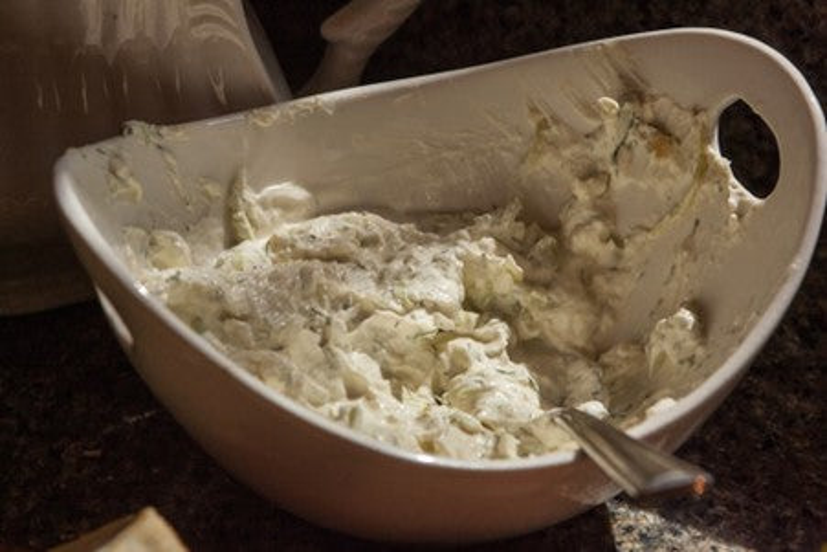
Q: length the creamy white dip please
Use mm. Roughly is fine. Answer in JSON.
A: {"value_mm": 233}
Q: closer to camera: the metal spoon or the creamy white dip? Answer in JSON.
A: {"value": "metal spoon"}
